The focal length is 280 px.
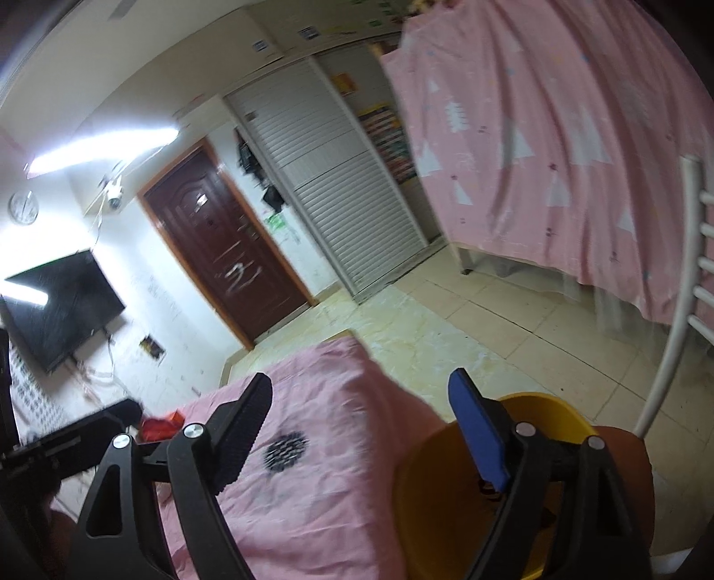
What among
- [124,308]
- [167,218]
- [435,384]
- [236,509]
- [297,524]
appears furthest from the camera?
[167,218]

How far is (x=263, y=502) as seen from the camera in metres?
0.185

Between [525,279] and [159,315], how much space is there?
272.8 centimetres

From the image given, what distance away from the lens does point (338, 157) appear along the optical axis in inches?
71.68

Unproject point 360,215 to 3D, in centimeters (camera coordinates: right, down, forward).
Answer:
(1.3, -68.0, 200.7)

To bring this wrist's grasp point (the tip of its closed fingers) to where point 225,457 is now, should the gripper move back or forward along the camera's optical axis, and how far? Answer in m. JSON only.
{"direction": "back", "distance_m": 0.061}

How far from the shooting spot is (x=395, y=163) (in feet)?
6.522

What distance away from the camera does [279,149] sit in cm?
168.0

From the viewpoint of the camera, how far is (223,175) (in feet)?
6.879

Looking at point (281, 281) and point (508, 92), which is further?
point (281, 281)

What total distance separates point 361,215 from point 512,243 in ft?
3.932

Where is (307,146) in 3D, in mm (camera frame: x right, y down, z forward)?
(-374, -1155, 1731)

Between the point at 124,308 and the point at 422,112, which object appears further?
the point at 124,308

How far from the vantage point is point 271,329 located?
2.745 m

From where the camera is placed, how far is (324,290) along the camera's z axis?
276.9 centimetres

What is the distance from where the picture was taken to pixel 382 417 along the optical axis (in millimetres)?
247

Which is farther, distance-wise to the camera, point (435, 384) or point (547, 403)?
point (435, 384)

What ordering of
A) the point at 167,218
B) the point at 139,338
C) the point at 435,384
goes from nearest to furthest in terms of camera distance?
1. the point at 435,384
2. the point at 139,338
3. the point at 167,218

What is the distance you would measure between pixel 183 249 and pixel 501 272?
269.1cm

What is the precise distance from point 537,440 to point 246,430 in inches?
3.86

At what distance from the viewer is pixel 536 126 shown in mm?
692

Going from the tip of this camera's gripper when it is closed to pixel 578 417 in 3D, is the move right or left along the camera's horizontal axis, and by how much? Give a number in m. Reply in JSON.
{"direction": "right", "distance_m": 0.226}

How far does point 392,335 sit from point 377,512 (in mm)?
1516

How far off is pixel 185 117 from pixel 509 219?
222.8cm

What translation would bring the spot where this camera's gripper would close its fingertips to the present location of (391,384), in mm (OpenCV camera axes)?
(36, 53, 171)

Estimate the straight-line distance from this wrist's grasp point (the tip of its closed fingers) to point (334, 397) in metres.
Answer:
0.139

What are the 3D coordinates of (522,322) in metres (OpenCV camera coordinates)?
(0.783, 0.084, 1.144)
